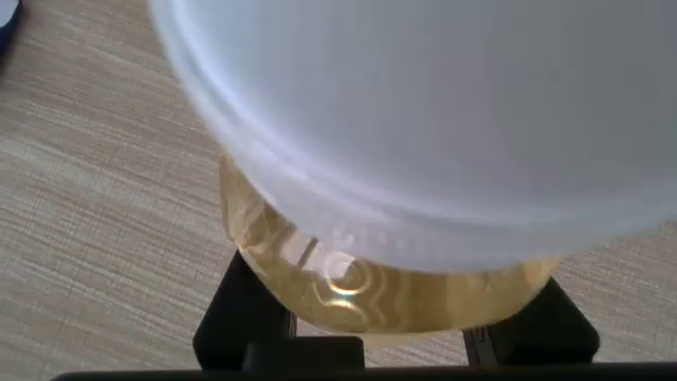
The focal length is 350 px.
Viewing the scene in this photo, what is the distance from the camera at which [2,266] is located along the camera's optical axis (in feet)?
0.678

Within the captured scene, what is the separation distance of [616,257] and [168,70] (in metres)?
0.283

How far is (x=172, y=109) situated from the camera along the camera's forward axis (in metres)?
0.216

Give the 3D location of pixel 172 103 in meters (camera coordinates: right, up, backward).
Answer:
(-0.105, 0.054, -0.216)

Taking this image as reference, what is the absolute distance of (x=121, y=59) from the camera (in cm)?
22.5

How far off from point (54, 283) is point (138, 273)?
2.06 inches

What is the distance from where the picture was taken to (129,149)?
0.213 m

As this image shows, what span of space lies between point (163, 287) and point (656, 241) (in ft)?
0.890

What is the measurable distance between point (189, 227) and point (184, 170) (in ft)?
0.113

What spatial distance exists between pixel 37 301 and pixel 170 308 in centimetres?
8.3

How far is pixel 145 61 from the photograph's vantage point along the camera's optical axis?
0.730 feet

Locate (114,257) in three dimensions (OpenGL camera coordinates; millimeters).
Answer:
(-133, -41, -203)

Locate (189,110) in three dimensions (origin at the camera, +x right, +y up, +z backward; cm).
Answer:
(-9.3, 4.8, -21.5)

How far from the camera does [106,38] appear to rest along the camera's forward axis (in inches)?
9.00

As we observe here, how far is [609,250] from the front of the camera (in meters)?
0.183

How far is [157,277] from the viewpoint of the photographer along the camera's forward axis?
19.9 centimetres

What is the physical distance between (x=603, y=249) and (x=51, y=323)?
31.4 cm

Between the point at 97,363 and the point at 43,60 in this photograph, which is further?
the point at 43,60

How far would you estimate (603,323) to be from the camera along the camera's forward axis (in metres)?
0.178
